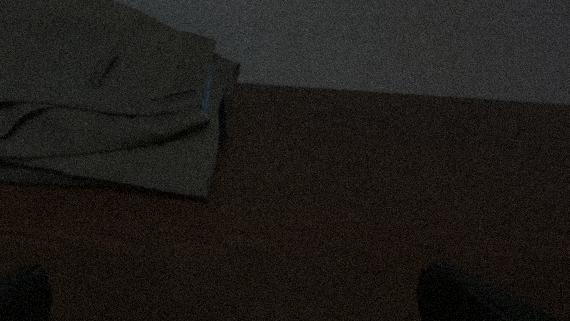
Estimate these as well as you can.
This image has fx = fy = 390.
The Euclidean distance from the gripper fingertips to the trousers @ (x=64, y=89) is 31.6 centimeters.
